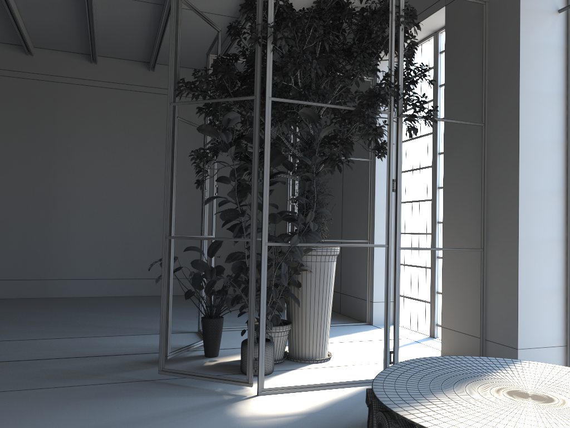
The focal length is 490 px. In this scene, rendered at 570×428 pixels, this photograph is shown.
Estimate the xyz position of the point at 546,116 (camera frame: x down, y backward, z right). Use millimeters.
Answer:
(-839, -4239, 2249)

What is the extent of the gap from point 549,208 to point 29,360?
482cm

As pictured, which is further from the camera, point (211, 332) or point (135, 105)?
point (135, 105)

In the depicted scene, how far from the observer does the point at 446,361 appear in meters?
3.34

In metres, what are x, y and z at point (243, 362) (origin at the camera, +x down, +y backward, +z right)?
(1.27, -4.24, -0.36)

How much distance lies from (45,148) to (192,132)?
8.49 feet

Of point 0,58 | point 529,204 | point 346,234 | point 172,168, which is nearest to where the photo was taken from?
point 529,204

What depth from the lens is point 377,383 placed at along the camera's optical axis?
287 cm

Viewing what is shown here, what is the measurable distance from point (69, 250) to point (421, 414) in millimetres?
7700

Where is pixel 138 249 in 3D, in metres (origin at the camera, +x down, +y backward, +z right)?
(0.66, -9.05, -2.69)

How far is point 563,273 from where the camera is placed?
14.0ft

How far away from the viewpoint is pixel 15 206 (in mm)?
8402

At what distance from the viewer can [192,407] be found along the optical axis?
3416 millimetres

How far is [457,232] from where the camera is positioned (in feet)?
15.8

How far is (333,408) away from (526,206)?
231cm

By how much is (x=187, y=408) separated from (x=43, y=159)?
6.66 metres

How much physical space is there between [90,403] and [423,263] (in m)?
4.25

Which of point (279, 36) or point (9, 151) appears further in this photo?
point (9, 151)

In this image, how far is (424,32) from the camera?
6.17m

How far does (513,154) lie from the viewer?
4.18 m

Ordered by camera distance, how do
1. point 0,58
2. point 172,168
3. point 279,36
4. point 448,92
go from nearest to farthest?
point 279,36 < point 172,168 < point 448,92 < point 0,58

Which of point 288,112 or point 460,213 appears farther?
point 460,213

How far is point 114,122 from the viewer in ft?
29.5
